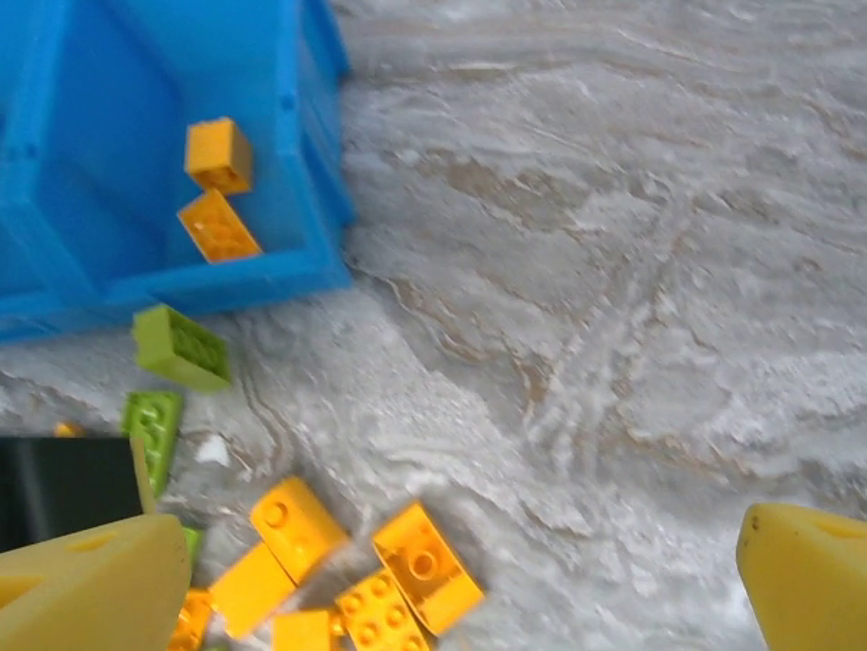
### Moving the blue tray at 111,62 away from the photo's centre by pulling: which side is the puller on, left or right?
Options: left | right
left

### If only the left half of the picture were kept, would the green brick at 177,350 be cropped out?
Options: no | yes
no

